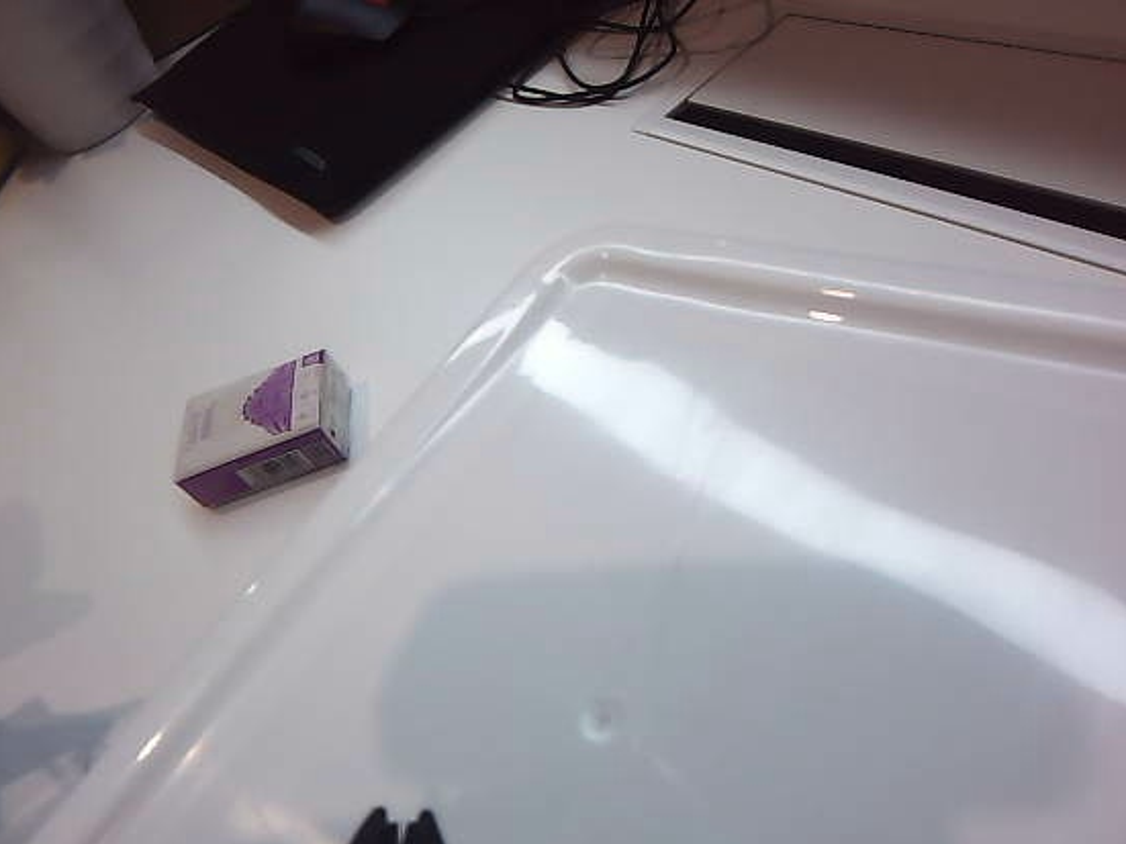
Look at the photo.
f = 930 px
Estimate depth: the white-and-purple box.
About 40.4 centimeters from the camera.
Please, the length of the white-and-purple box?
Looks like 8.2 centimeters.
For a 10 centimeters opening, is the white-and-purple box narrow enough?
Yes.
